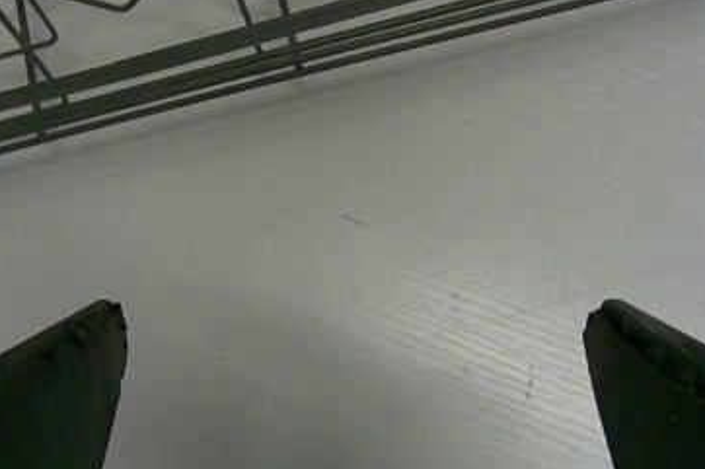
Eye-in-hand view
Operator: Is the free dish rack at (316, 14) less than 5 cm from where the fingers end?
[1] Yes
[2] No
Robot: [2]
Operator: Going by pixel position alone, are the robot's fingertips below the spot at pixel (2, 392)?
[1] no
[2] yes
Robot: [1]
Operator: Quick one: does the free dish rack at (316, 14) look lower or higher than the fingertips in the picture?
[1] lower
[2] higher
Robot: [2]
